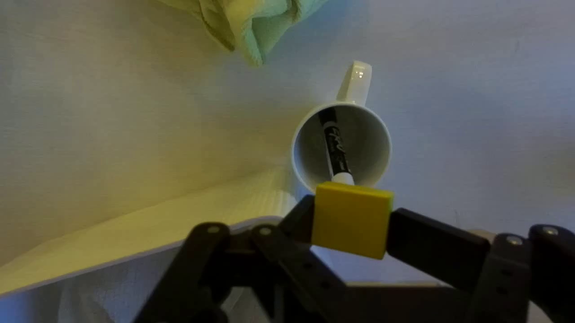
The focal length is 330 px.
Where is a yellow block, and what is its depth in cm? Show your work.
Location: (352, 211)
Edges: (314, 214), (387, 225)
Apparent span = sqrt((387 - 314)^2 + (225 - 214)^2) = 74 px
Actual span: about 3.2 cm
Distance = focal length * actual span / apparent span = 330 * 3.2 / 74 = 14.3 cm
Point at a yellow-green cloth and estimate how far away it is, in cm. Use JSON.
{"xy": [246, 24], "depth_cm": 27.3}
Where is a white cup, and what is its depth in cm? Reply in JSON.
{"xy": [366, 138], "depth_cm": 29.9}
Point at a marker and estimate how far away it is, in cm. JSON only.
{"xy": [330, 135], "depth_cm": 28.8}
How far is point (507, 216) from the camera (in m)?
0.386
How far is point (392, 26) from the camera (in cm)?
33.8
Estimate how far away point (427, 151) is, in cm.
37.2
